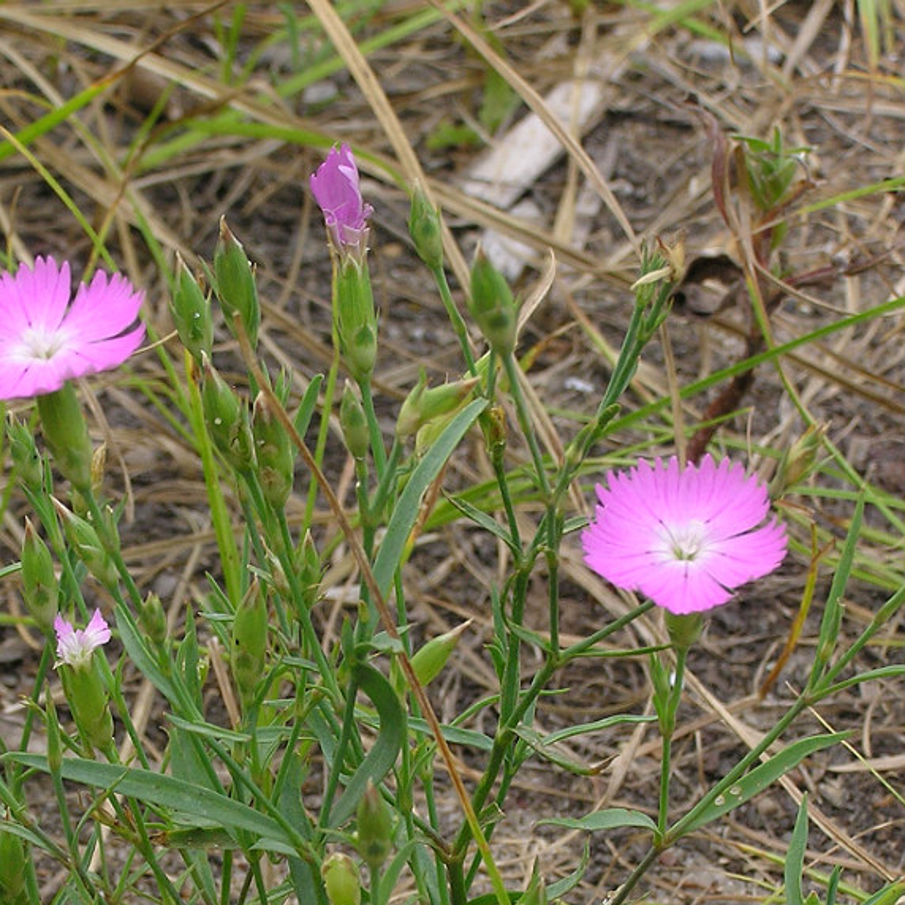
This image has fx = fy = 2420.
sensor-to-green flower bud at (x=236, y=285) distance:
312 millimeters.
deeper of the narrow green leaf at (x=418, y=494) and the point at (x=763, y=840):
The point at (x=763, y=840).
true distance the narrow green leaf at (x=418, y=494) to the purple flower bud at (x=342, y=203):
39 millimeters.
